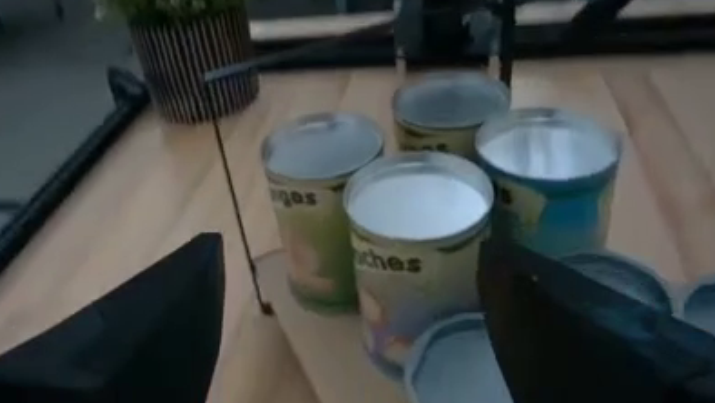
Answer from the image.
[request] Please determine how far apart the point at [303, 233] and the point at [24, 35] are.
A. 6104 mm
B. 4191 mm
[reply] B
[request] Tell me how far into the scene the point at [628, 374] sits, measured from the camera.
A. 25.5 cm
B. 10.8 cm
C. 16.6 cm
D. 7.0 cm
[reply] D
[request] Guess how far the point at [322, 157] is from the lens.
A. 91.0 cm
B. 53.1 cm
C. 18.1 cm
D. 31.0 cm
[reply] D
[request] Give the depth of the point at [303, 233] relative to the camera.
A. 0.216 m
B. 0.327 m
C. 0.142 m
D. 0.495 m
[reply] B
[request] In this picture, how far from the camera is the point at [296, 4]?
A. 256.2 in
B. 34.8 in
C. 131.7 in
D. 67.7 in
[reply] C
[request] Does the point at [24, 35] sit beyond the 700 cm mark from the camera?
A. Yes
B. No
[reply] B
